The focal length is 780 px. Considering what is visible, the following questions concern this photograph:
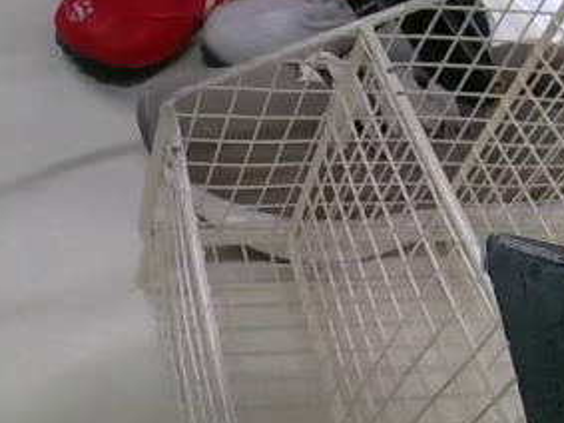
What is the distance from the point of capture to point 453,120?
336mm

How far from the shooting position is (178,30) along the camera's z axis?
0.43m

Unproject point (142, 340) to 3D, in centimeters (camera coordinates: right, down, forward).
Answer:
(-5.7, 5.3, 31.5)

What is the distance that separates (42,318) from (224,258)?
86 mm

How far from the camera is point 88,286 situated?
1.072ft

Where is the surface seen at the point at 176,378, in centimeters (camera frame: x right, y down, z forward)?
(-4.2, 6.6, 30.6)

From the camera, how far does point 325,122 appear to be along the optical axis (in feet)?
1.00

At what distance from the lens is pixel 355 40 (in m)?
0.28

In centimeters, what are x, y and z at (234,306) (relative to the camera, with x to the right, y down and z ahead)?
(-2.1, 4.1, 33.7)

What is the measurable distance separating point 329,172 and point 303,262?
0.188ft

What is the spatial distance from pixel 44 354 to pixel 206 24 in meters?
0.21

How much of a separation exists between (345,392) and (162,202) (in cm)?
11.0

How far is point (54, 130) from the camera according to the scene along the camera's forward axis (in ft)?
1.26

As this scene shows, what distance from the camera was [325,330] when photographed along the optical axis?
34.0 cm

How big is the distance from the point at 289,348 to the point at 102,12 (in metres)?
0.21

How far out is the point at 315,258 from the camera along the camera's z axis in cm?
36.5

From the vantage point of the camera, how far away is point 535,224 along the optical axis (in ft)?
1.26

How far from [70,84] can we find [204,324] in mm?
247
